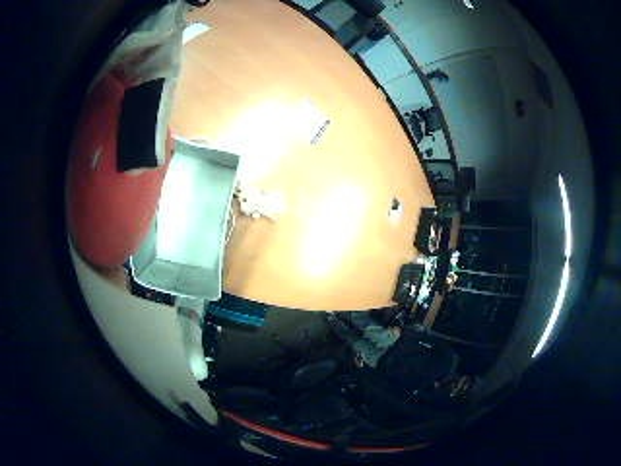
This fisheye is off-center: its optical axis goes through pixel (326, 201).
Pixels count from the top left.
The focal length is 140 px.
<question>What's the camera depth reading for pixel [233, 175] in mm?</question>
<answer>393 millimetres</answer>
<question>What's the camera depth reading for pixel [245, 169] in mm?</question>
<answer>420 millimetres</answer>
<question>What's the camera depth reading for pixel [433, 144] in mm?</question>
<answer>2532 millimetres</answer>
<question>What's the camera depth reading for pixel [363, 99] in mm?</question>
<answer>788 millimetres</answer>
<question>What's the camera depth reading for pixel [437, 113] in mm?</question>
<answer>1941 millimetres</answer>
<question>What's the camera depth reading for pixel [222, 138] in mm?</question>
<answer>370 millimetres</answer>
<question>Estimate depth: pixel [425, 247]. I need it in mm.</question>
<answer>1074 millimetres</answer>
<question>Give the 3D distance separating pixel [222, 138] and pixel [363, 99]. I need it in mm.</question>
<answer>823 millimetres</answer>
